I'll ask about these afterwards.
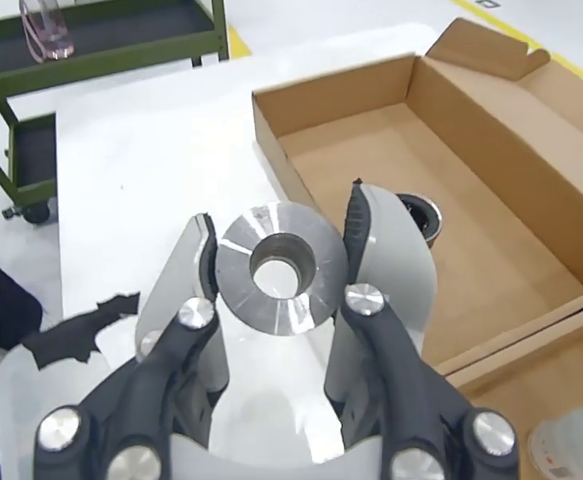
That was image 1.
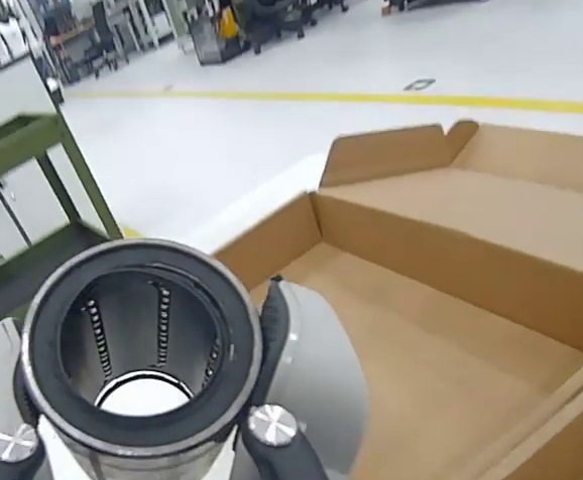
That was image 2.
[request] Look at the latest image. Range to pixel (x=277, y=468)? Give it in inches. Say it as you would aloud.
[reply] Three inches
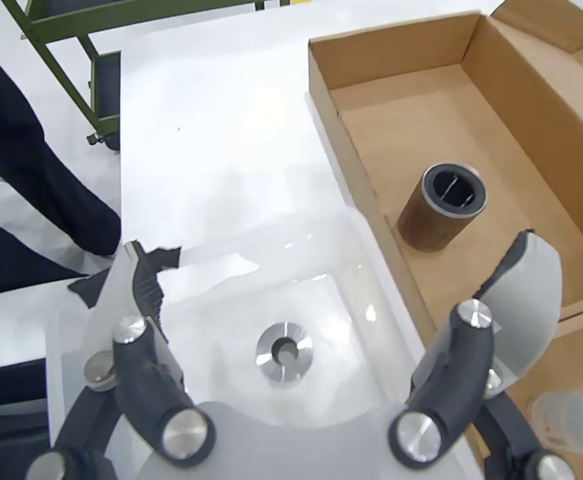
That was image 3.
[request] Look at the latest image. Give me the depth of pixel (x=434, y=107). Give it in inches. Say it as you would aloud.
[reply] Fourteen inches
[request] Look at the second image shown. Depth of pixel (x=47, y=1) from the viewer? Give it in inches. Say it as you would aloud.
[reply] Two hundred twenty-two inches
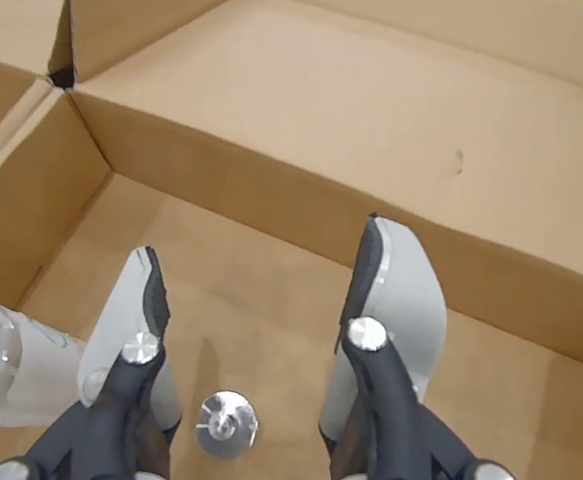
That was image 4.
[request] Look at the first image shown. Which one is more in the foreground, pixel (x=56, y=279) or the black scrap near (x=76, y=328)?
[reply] The black scrap near (x=76, y=328)
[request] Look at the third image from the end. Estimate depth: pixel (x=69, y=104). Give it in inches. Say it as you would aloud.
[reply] Two hundred twenty-six inches
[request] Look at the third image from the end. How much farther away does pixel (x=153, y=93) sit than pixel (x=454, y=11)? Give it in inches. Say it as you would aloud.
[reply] Forty-nine inches
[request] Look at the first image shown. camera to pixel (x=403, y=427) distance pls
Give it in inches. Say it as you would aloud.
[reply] Three inches
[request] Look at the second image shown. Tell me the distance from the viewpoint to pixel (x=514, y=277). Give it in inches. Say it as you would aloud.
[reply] Sixteen inches
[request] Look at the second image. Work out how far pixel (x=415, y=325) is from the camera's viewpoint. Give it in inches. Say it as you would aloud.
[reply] Seventeen inches
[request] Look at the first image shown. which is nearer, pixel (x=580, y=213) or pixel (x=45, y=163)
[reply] Pixel (x=580, y=213)
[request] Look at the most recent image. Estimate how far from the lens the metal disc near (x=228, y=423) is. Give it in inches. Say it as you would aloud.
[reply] Six inches
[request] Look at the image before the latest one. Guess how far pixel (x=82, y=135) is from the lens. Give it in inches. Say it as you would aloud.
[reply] Fifty inches
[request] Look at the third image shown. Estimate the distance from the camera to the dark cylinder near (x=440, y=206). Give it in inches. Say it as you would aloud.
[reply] Nine inches
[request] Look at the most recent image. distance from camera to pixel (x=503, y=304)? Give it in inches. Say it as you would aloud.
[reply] Eight inches
